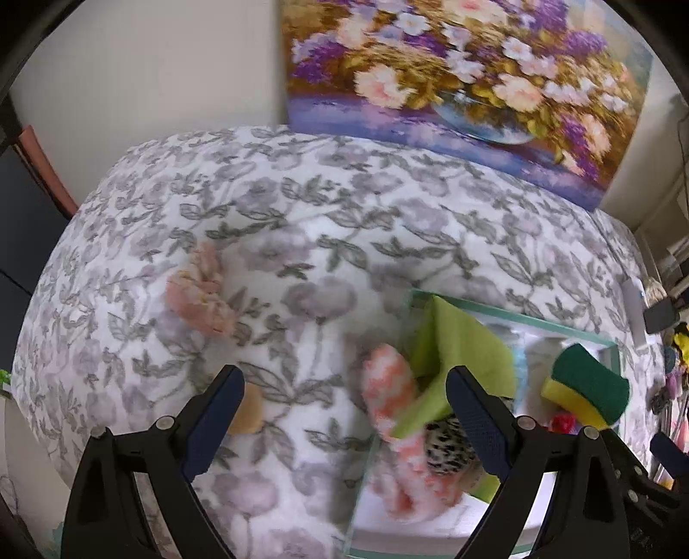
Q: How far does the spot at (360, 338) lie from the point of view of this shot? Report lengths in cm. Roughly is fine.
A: 23
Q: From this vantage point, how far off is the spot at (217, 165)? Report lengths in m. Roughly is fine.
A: 0.35
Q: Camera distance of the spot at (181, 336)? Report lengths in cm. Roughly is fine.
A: 23
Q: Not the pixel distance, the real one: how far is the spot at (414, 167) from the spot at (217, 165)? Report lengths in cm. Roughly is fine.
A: 30
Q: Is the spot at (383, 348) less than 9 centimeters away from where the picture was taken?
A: no
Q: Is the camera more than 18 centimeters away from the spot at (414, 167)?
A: yes
